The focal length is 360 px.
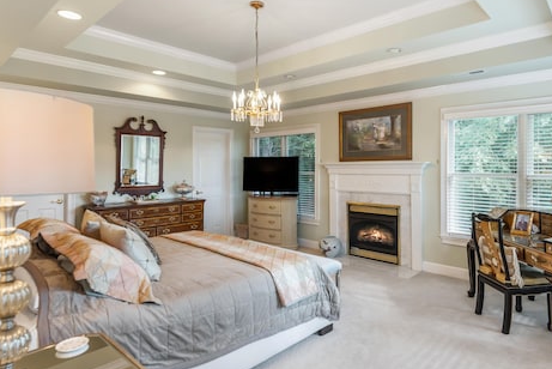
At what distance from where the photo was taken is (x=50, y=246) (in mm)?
2387

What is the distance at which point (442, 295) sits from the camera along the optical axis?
3.77m

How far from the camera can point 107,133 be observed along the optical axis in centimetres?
530

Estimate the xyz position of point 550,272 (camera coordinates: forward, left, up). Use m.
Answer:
(2.58, -2.10, -0.67)

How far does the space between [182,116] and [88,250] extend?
430 cm

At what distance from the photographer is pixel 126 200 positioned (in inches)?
216

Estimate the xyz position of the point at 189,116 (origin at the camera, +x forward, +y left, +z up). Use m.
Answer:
(6.19, 1.45, 1.17)

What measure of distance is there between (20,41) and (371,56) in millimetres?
3197

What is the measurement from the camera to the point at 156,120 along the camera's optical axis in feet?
19.0

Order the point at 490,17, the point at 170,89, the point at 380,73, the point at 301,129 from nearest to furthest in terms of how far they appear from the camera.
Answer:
1. the point at 490,17
2. the point at 380,73
3. the point at 170,89
4. the point at 301,129

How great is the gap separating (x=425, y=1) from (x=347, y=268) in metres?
3.37

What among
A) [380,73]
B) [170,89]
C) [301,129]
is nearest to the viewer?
[380,73]

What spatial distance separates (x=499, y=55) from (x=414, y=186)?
75.7 inches

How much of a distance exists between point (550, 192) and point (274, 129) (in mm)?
4341

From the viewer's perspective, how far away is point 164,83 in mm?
5012

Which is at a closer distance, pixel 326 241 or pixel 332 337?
pixel 332 337

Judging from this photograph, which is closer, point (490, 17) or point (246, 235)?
point (490, 17)

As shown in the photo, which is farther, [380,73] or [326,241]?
[326,241]

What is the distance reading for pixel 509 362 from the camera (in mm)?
2493

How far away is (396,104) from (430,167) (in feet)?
3.19

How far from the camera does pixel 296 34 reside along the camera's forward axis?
3.85 m

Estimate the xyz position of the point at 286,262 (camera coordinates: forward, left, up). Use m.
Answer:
(2.86, -0.10, -0.62)

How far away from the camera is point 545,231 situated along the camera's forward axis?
3.29m
